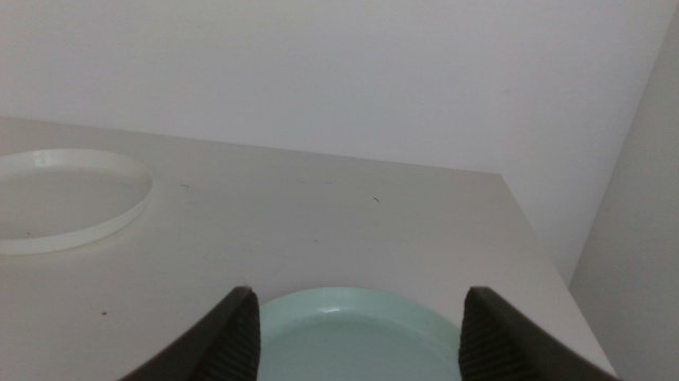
> Locate a mint bowl and estimate the distance from the camera (millimeters).
column 350, row 334, 345 mm
> Estimate the distance that separates the white bowl at column 62, row 199 and pixel column 100, row 204.
Approx. 38 mm.
> Work out how far pixel column 613, row 329 is from the camera's viewpoint.
Approx. 625 mm.
